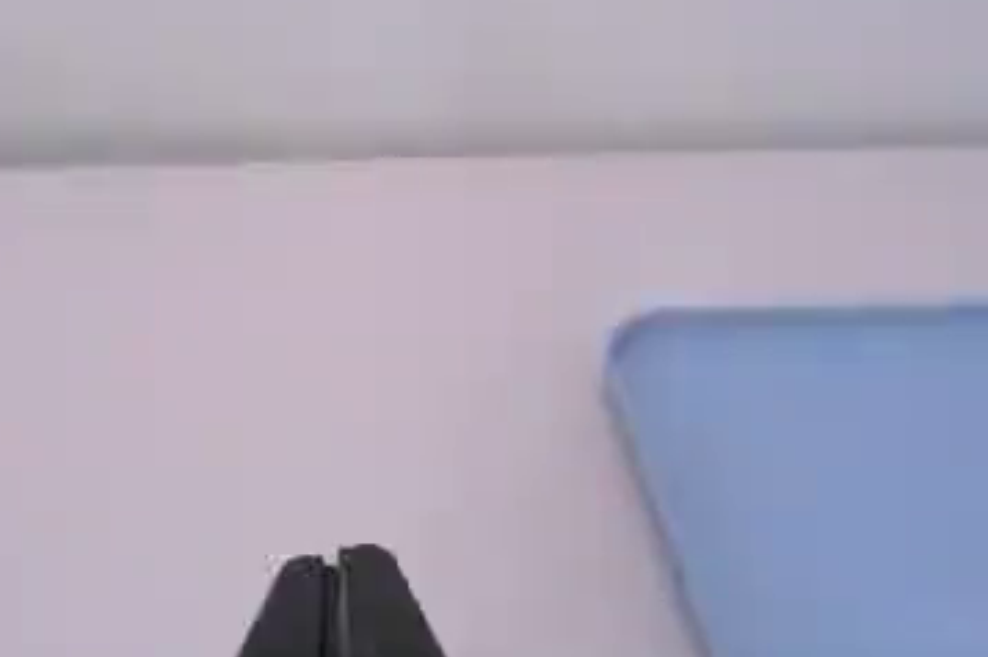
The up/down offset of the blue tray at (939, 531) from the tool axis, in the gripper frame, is 17 centimetres down.
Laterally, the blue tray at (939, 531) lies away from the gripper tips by 19 centimetres to the right.
